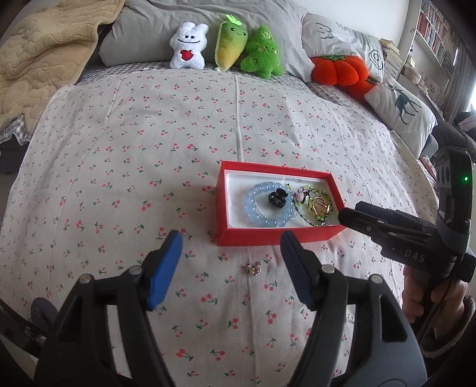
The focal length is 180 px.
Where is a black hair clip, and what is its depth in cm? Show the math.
Location: (276, 198)
Opposite edges: (273, 206), (282, 188)
Size in the image = √((282 - 273)² + (206 - 188)²) = 20 px
Physical size ≈ 2.4 cm
Depth = focal length · physical size / size in the image = 180 · 2.4 / 20 = 21.6 cm
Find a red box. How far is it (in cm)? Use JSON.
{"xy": [247, 236], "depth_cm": 19.4}
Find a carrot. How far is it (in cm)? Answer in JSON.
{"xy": [230, 41], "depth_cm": 44.3}
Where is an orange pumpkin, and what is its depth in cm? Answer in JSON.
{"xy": [339, 70], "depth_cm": 59.1}
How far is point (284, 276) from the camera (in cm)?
20.8
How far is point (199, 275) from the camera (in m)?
0.189
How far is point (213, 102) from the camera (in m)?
0.370
